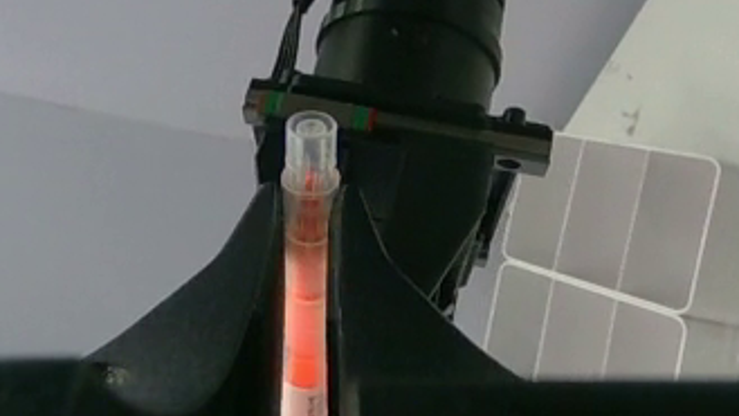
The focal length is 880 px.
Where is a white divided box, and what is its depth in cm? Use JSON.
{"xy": [688, 234], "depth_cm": 55.5}
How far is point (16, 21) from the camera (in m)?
0.94
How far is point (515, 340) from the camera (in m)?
0.63
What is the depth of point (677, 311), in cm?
50.7
